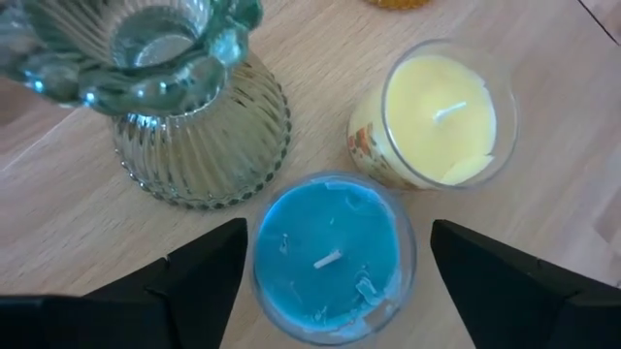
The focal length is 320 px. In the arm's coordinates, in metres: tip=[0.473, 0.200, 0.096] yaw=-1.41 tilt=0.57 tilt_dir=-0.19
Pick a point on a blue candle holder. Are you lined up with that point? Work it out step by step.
Blue candle holder: at (333, 258)
Going straight down, the gripper lands at: (342, 232)
Error right in the image ≈ -0.005 m
Error up in the image ≈ -0.008 m
Image right, in the arm's axes = (cos(yaw), sin(yaw)) = (cos(-1.41), sin(-1.41)) = (0.160, -0.987)
Image up, in the arm's axes = (-sin(yaw), cos(yaw)) = (0.987, 0.160)
Move = error right × image right + error up × image up = -0.005 × (0.160, -0.987) + (-0.008) × (0.987, 0.160) = (-0.009, 0.004) m
Target = tip + move = (0.473, 0.200) + (-0.009, 0.004) = (0.464, 0.204) m
Length of the move = √((-0.009)² + 0.004²) = 0.010 m
Lined up (within 0.02 m)? 0.010 < 0.02, so yes
